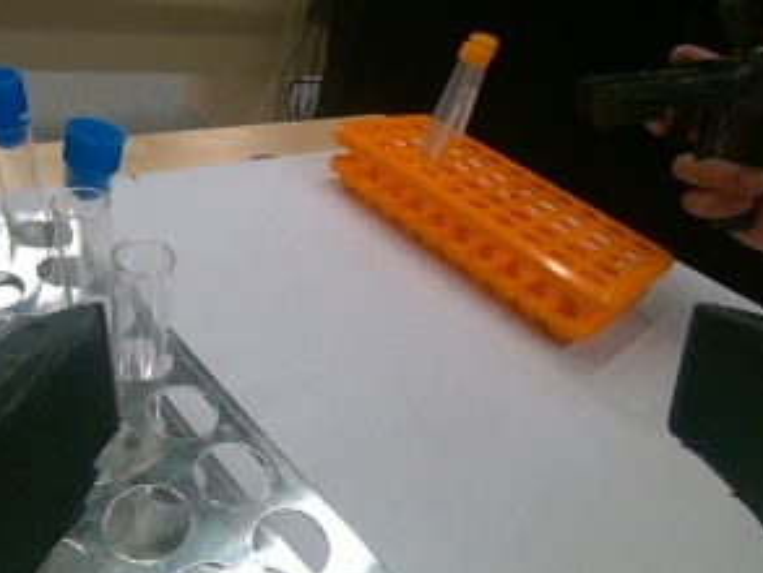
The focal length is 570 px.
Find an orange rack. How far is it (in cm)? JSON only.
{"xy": [537, 246], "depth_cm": 35.4}
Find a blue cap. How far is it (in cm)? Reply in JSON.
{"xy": [92, 136], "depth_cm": 15.8}
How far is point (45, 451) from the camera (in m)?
0.068
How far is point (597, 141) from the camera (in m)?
1.073
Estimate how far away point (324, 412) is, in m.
0.265
